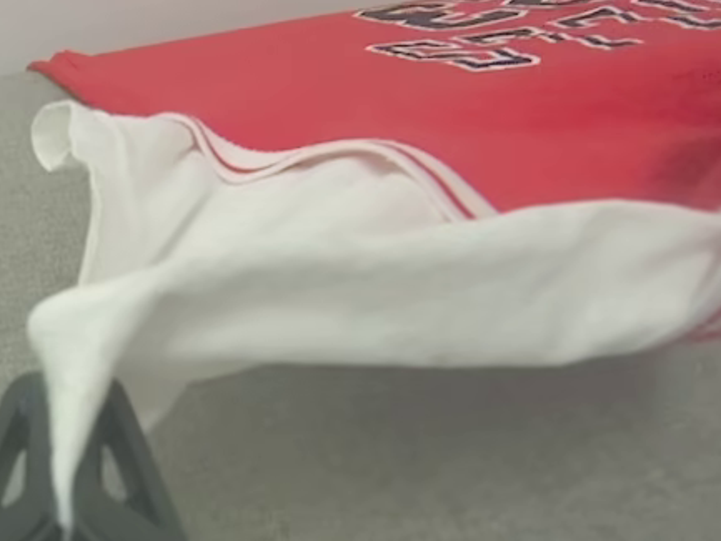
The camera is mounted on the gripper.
the spot at pixel x=708, y=540 depth estimate	181 millimetres
the spot at pixel x=533, y=490 to the spot at pixel x=518, y=415 straight line	20 millimetres
depth of the spot at pixel x=533, y=490	183 millimetres
sensor-to-spot at pixel x=333, y=461 distance	180 millimetres
the spot at pixel x=260, y=395 ↔ the spot at pixel x=333, y=461 distance	23 millimetres
measured depth of the spot at pixel x=260, y=395	189 millimetres
Euclidean distance the spot at pixel x=708, y=441 to the spot at pixel x=708, y=540	25 millimetres
lens-to-spot at pixel x=417, y=408 distance	194 millimetres
